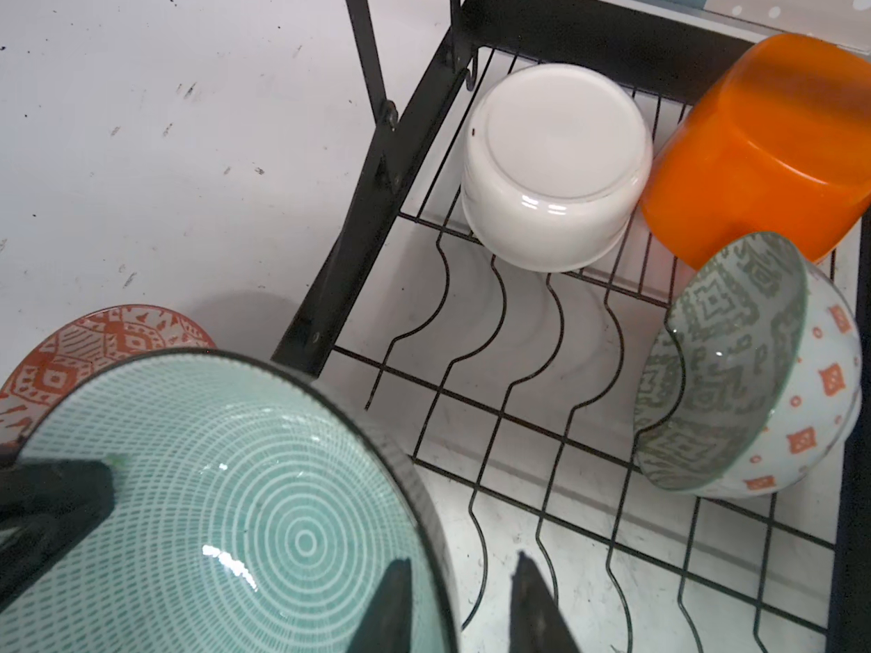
From the image, the width of the white bowl at (558, 151) is estimated at 97 mm.
In this image, the depth of the patterned bowl at (757, 339) is roughly 247 mm.
The distance from the camera to the white bowl at (558, 151) is 249 mm.
